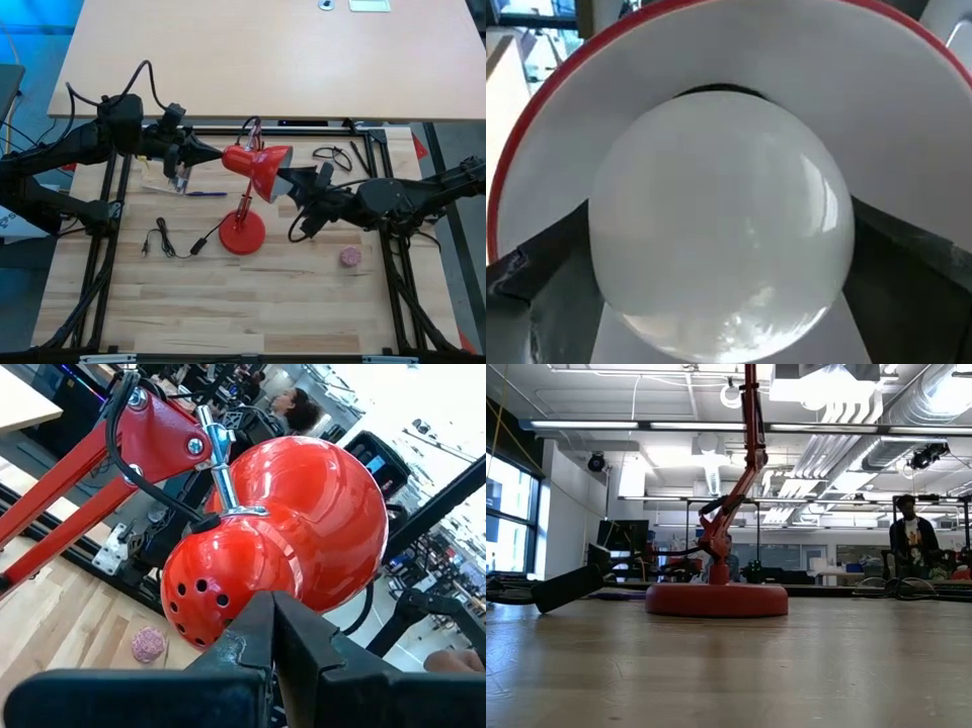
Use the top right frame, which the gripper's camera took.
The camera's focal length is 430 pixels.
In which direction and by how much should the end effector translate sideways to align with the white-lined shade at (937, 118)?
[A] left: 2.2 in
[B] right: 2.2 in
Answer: B
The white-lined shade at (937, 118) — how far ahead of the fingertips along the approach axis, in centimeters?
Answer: 1.1 cm
